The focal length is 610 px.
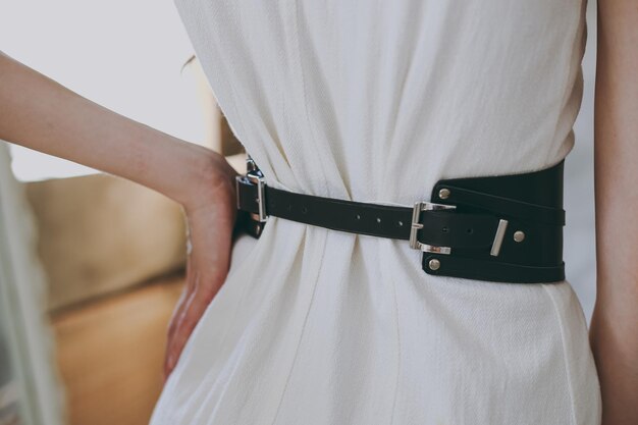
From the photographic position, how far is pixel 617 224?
55cm

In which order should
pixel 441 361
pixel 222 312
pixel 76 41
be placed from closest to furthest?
pixel 441 361 → pixel 222 312 → pixel 76 41

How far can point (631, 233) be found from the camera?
1.79 feet

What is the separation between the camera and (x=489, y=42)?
471mm

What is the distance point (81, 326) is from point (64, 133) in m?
1.78

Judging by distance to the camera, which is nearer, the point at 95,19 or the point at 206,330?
the point at 206,330

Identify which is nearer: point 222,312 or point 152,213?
point 222,312

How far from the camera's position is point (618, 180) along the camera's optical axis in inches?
21.5

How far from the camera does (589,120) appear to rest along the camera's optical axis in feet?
3.62

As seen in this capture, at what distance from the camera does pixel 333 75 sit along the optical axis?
518 millimetres

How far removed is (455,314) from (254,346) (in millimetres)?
185

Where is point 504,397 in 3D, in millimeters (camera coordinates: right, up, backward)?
(154, -154, -508)

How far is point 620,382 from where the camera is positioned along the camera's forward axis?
59 centimetres

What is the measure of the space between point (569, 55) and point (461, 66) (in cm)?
9

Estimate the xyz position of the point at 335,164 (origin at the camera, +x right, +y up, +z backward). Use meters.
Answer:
(0.01, 0.04, -0.54)

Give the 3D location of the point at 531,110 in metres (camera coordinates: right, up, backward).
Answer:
(0.17, 0.08, -0.50)

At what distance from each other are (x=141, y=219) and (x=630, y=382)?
216 cm

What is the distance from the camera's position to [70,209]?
2223 mm

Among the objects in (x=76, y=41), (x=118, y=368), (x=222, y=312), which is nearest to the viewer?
(x=222, y=312)

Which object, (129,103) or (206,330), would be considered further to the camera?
(129,103)

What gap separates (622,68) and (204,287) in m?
0.47

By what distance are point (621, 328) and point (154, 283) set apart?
2.26 meters

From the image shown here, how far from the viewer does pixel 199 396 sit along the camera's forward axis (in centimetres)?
61
